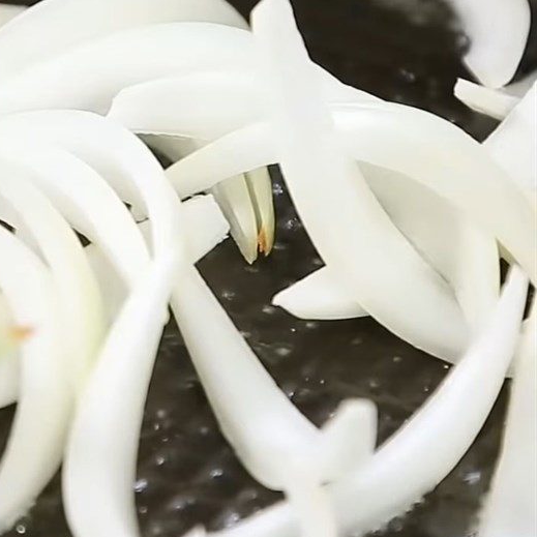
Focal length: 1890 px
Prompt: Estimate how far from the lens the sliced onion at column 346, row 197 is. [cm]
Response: ~25.4 centimetres

